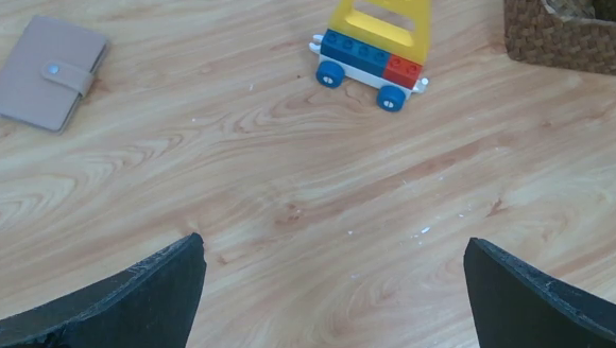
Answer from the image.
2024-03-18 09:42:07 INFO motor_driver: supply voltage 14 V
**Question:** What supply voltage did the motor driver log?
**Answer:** It logged a supply voltage of 14 V.

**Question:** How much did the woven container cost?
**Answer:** I can't tell its price from the photo.

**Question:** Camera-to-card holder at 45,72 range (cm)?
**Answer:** 43.8 centimetres

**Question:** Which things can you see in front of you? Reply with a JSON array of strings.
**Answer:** ["grey case with a snap strap", "toy vehicle made of building bricks", "brown woven basket", "wood-grain surface", "dark gripper fingers"]

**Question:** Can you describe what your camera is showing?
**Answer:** My gripper's two dark fingers are over a wood-grain surface holding a grey case with a snap strap, a colourful toy vehicle made of bricks, and a brown woven basket.

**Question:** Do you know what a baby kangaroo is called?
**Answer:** A joey.

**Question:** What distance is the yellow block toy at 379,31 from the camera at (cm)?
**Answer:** 41.0 centimetres

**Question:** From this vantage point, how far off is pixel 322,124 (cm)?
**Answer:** 45.2 centimetres

